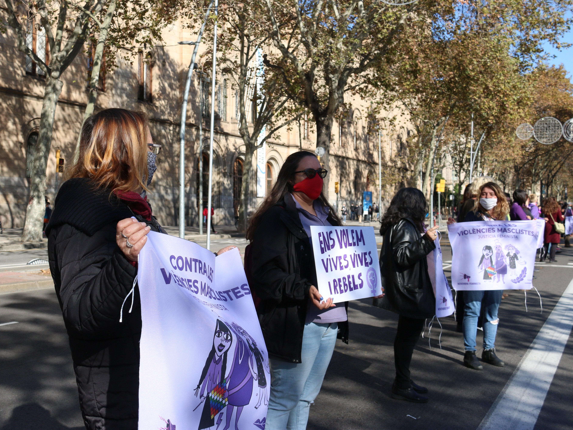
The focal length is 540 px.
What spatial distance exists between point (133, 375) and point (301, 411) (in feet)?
4.87

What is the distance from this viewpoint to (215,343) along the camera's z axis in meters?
1.94

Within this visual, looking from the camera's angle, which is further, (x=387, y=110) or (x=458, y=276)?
(x=387, y=110)

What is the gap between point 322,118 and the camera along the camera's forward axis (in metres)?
20.0

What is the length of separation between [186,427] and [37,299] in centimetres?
851

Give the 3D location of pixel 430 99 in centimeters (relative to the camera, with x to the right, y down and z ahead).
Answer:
(703, -563, 2645)

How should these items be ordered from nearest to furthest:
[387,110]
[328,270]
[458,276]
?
[328,270]
[458,276]
[387,110]

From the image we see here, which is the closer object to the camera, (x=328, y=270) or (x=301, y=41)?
(x=328, y=270)

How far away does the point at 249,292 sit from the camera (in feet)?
8.23

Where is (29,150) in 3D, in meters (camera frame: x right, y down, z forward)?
(-11.81, -2.98, 24.71)

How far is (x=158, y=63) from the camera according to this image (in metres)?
31.8

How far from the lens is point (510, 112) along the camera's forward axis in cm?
2457

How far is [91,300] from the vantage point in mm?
1718

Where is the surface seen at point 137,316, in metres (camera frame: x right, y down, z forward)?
(-0.51, 0.35, 1.85)

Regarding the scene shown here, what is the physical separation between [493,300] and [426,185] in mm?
33896

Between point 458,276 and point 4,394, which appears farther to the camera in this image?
point 458,276

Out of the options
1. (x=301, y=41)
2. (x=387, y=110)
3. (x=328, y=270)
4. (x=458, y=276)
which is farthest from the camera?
(x=387, y=110)

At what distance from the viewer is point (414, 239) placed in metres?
4.64

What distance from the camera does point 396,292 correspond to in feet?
15.3

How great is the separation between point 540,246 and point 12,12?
636 inches

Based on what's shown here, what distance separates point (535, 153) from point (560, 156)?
16.5ft

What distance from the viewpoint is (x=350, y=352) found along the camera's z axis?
633 centimetres

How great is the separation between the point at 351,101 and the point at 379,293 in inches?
2011
